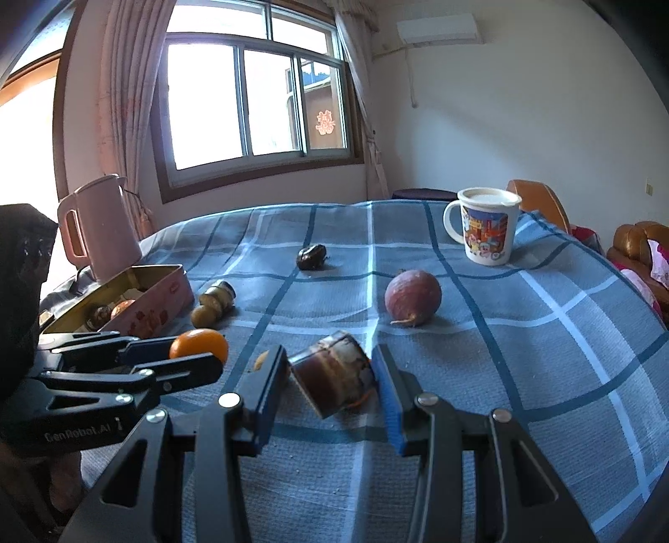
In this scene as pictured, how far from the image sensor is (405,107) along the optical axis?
2.009 meters

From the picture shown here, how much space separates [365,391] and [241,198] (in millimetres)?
1544

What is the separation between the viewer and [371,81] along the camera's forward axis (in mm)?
2041

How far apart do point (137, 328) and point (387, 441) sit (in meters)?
0.253

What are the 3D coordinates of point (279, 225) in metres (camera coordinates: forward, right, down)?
(0.455, -0.086, -0.111)

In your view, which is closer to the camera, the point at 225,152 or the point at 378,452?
the point at 378,452

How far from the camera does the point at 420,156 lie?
219.1 centimetres

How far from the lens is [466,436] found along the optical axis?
0.201ft

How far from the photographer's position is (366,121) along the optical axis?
6.733 ft

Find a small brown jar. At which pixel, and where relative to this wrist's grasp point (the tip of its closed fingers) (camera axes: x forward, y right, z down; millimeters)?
(333, 378), offset (-28, 2, 2)

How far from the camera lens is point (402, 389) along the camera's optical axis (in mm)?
84

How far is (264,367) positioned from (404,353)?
0.128 meters

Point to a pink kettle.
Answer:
(98, 225)

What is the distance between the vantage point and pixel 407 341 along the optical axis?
0.201 m

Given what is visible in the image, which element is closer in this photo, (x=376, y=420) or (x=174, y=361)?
(x=174, y=361)

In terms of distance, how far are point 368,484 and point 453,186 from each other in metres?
2.580

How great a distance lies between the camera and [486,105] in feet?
4.930

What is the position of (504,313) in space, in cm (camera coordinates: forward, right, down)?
(21.0, 17.8, 2.7)

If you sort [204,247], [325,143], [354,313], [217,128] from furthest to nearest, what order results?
[325,143]
[217,128]
[204,247]
[354,313]
